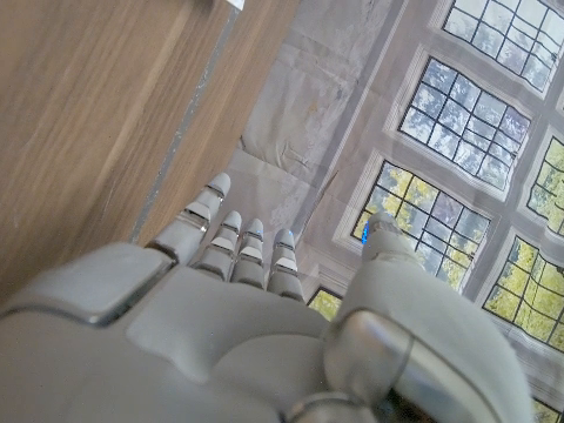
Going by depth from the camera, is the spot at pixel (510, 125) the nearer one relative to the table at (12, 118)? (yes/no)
No
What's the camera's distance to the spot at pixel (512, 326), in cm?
58.3 centimeters
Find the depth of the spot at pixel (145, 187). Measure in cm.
25.1 centimeters
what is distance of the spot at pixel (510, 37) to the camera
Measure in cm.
59.9 centimeters
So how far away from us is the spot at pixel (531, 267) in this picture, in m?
0.597 meters
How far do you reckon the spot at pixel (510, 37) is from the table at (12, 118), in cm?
84.7 centimeters
